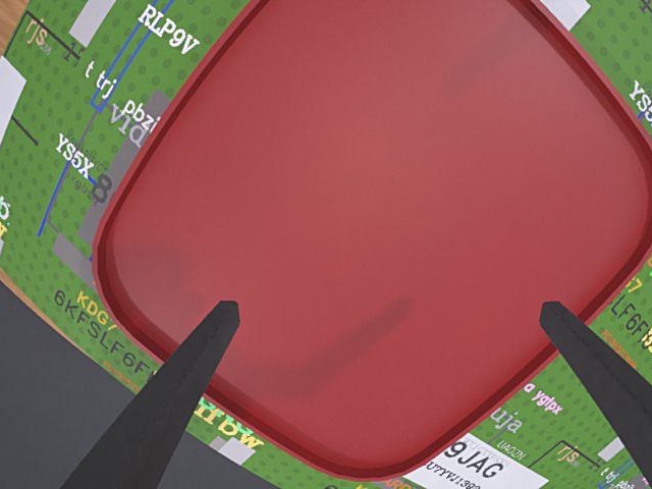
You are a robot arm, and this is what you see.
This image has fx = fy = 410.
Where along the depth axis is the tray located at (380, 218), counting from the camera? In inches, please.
Approximately 8.0 in.
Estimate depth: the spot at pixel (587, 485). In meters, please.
Its depth is about 0.255 m.
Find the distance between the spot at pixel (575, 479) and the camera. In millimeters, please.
I'd say 253 mm.
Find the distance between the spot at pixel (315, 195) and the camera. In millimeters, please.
Its depth is about 202 mm.
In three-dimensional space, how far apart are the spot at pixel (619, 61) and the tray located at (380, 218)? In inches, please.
Close to 6.4 in.
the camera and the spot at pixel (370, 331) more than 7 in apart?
Yes
